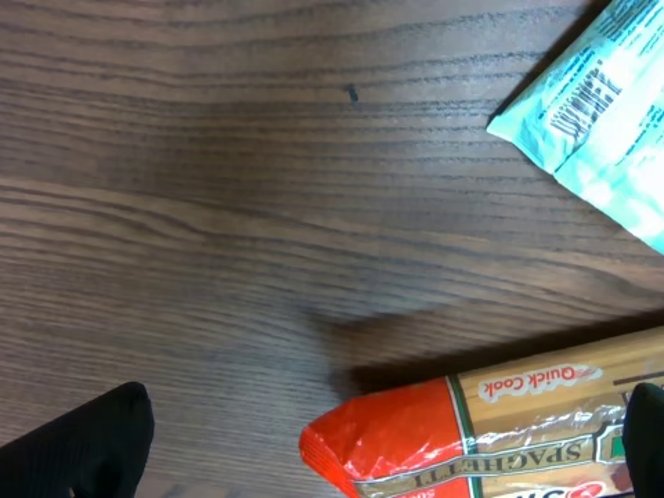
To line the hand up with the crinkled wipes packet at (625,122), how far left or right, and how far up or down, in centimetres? 8.8 cm right / 4.3 cm up
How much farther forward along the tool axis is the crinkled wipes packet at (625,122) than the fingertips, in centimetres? 9.3 cm
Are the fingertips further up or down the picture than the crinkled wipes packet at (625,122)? down
